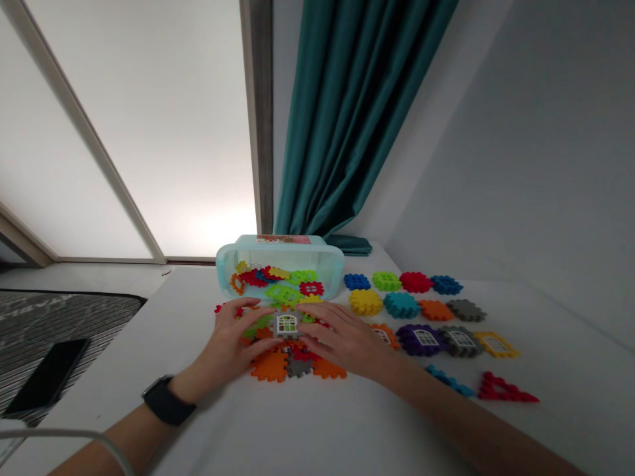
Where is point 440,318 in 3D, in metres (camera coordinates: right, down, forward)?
(0.235, 0.212, 0.460)

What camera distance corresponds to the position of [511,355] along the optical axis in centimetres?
42.4

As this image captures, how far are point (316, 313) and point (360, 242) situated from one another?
0.941 meters

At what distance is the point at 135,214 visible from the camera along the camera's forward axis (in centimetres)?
104.7

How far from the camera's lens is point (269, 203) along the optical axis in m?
1.013

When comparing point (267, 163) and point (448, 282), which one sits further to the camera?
point (267, 163)

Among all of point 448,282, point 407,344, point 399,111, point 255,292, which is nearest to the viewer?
point 407,344

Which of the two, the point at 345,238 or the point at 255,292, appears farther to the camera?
the point at 345,238

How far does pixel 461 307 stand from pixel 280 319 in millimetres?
399

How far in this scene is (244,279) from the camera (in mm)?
454

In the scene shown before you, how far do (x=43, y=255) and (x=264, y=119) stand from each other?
2073 millimetres

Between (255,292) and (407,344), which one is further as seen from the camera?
(255,292)

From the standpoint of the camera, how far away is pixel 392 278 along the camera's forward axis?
1.740ft

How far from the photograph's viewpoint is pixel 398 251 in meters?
1.274

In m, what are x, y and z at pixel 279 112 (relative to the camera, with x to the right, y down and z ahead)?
(-0.150, -0.626, 0.759)

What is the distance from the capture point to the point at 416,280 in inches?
21.10

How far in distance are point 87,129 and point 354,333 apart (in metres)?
1.302

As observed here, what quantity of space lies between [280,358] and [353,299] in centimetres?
20.0

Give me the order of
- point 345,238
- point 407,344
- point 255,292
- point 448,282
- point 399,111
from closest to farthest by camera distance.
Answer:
1. point 407,344
2. point 255,292
3. point 448,282
4. point 399,111
5. point 345,238

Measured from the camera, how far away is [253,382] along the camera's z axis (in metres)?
0.295

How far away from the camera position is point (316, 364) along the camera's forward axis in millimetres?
334

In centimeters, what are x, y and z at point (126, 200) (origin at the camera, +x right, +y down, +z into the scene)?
(-104.6, -27.6, 96.4)

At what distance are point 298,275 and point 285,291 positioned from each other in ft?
0.270
